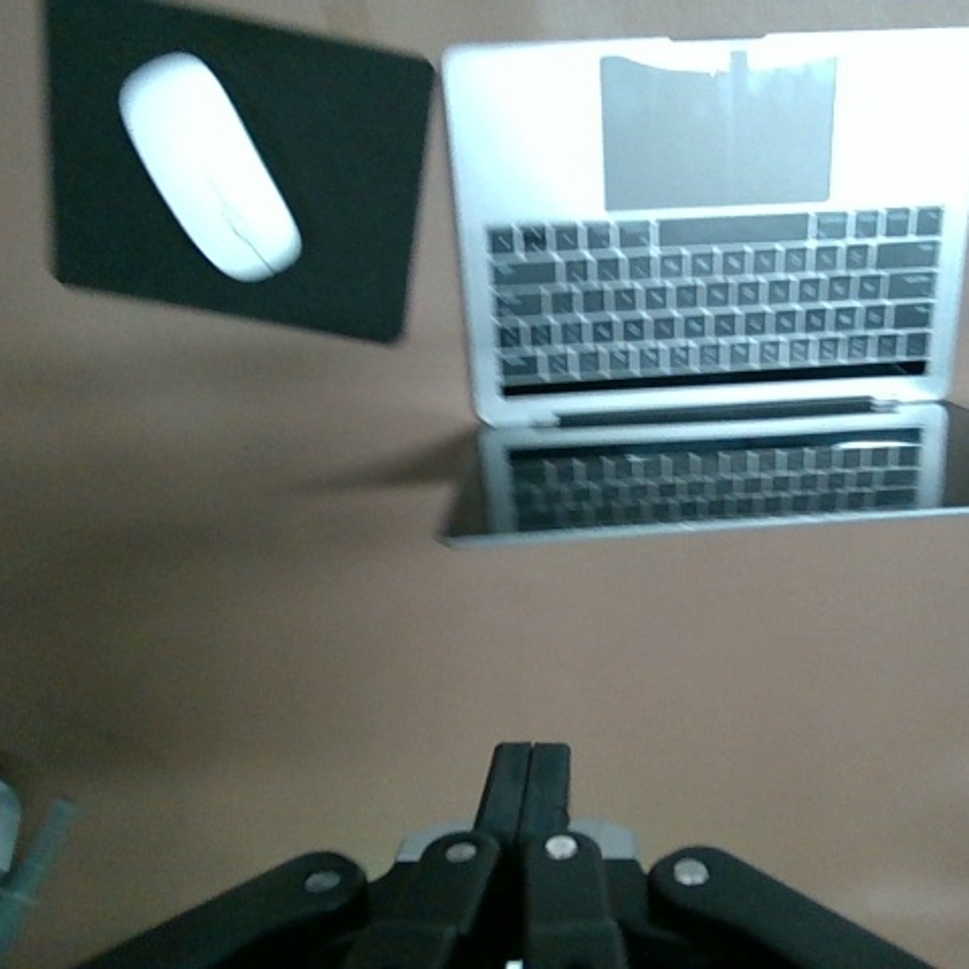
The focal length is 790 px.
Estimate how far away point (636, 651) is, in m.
0.564
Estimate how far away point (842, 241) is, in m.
0.467
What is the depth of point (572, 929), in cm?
9.1
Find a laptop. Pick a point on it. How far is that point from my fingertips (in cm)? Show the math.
Where the fingertips would meet: pixel (532, 789), depth: about 16.4 cm
Laptop: pixel (711, 231), depth: about 46.0 cm
Forward = object depth - fingertip depth = 46.0 - 16.4 = 29.6 cm
Right of the fingertips: about 8.7 cm
Down from the fingertips: about -21.7 cm
Straight-line distance = sqrt(forward^2 + right^2 + down^2) = sqrt(29.6^2 + 8.7^2 + (-21.7)^2) = 37.7 cm
